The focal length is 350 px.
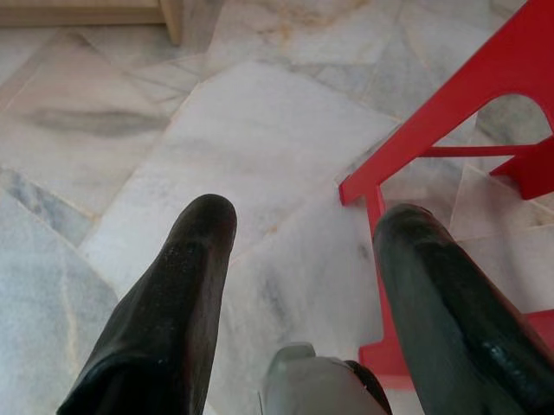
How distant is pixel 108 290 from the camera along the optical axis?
0.56m

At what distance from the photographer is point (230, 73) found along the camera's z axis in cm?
71.7

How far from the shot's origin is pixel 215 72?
71.6cm

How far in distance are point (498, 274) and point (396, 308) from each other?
24.96 inches

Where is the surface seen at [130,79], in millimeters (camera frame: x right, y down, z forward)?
(-298, -253, 700)

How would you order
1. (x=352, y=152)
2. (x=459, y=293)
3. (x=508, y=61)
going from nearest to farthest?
(x=459, y=293), (x=508, y=61), (x=352, y=152)

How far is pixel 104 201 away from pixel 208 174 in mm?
183

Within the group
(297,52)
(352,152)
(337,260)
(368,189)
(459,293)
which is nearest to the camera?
(459,293)

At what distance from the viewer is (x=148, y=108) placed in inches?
26.60

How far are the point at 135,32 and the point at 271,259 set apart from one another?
1.872 feet

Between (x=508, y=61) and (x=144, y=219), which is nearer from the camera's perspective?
(x=508, y=61)

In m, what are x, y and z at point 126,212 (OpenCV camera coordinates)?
(-0.261, 0.012, 0.601)

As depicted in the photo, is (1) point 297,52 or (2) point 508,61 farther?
(1) point 297,52

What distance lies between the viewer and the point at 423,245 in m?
0.08

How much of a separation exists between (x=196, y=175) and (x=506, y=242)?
0.57m

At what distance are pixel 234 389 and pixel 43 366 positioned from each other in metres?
0.28

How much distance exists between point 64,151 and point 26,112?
121 millimetres

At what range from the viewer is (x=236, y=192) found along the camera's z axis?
2.060 feet

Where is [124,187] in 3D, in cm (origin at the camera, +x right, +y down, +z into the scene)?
(-27.3, -3.2, 61.6)

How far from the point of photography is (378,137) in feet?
2.25

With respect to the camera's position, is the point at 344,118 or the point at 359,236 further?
the point at 344,118

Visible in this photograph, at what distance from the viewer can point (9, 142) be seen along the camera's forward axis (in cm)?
63.1

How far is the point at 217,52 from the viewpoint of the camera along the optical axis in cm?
73.6
